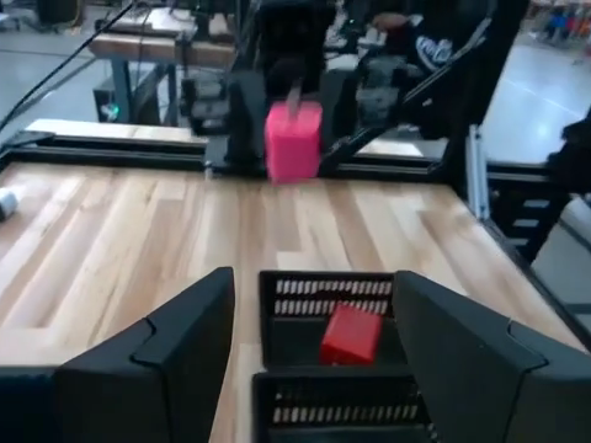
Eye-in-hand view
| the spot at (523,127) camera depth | 130.1 in. |
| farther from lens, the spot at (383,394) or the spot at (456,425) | The spot at (383,394). |
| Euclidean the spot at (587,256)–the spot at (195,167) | 100.4 in. |
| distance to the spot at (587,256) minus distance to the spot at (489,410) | 90.6 in. |
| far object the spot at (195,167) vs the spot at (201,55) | The spot at (201,55). |
